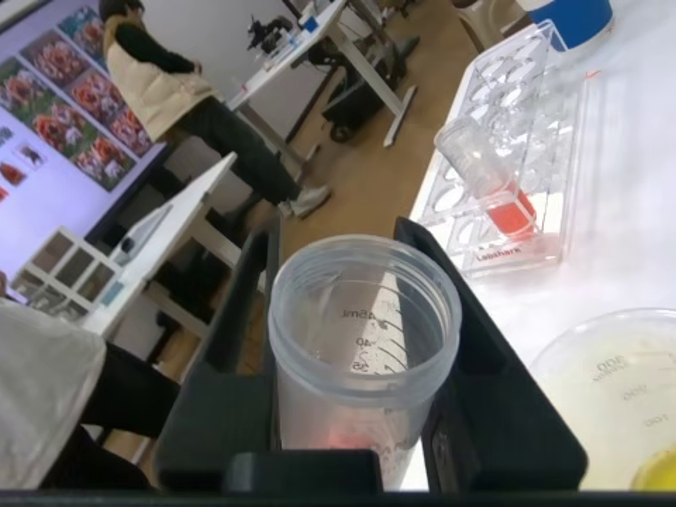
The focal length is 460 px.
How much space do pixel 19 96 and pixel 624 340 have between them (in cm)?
312.8

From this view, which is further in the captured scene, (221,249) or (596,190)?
(221,249)

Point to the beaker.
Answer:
(654, 387)

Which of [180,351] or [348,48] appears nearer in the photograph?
[348,48]

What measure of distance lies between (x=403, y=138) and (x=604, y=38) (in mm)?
2080

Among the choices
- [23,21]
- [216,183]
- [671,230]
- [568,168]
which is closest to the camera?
[671,230]

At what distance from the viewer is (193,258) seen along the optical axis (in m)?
3.171

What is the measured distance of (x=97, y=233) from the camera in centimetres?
258.4

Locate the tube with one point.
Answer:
(359,368)

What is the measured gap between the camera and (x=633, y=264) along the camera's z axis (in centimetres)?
30.7

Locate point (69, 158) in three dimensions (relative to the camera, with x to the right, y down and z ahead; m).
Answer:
(-1.592, -0.565, 2.567)

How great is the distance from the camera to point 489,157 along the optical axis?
0.323 m

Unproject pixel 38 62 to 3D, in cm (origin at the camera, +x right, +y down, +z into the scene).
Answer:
(-178.7, -114.2, 255.7)

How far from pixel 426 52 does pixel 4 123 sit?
106.09 inches

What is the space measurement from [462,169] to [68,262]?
1679mm

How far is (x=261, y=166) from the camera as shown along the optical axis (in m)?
2.602

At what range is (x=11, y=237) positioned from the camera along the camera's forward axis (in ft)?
7.463

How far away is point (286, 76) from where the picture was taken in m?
4.573

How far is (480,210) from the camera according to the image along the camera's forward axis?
0.338 meters
